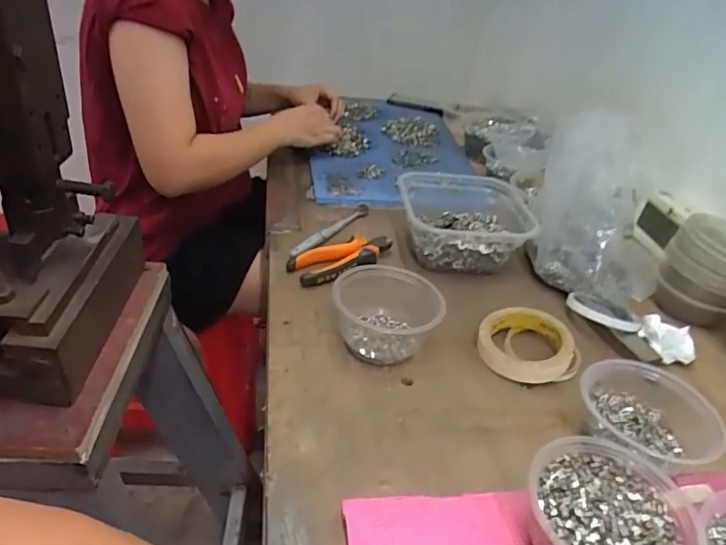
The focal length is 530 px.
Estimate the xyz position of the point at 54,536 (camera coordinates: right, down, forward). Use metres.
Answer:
(-0.169, 0.144, 0.289)

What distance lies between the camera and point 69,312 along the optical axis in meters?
0.50

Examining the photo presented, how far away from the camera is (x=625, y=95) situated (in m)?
1.08

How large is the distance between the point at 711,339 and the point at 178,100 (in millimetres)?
756

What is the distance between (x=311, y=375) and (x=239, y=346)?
93.8 cm

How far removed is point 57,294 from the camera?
499 mm

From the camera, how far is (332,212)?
811mm

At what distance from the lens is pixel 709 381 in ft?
1.96

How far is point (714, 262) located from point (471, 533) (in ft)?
1.55

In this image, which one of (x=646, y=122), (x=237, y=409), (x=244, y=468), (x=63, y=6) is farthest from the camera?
(x=237, y=409)

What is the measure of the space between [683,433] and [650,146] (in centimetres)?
80.7

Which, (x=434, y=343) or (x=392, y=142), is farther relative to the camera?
(x=392, y=142)

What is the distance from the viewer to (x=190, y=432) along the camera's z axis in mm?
885

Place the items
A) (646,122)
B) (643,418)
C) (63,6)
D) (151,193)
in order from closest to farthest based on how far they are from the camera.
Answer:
(643,418) < (63,6) < (151,193) < (646,122)

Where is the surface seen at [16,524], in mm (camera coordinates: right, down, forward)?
(-184, 134, 281)

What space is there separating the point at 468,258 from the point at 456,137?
1.539 feet

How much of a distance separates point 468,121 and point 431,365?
2.263 feet

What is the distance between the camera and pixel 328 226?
752mm

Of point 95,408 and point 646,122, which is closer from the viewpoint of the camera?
point 95,408

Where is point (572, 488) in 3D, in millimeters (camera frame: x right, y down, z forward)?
(151, 155, 382)

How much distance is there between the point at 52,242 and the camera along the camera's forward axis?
524 millimetres

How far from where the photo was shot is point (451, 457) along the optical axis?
46.0 cm
